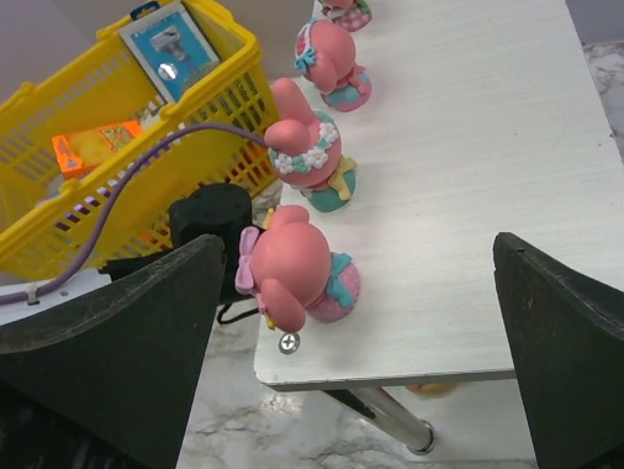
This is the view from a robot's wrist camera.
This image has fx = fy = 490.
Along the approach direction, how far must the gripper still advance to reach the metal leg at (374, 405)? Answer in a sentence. Depth-wise, along the approach, the metal leg at (374, 405) lies in front of the fingers by 1.7 centimetres.
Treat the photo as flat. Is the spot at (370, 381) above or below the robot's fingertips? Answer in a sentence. In the photo, the spot at (370, 381) is below the robot's fingertips.
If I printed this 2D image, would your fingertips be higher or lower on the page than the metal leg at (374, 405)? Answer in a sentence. The fingertips are higher in the 2D image.
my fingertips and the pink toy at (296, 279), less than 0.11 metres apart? Yes.
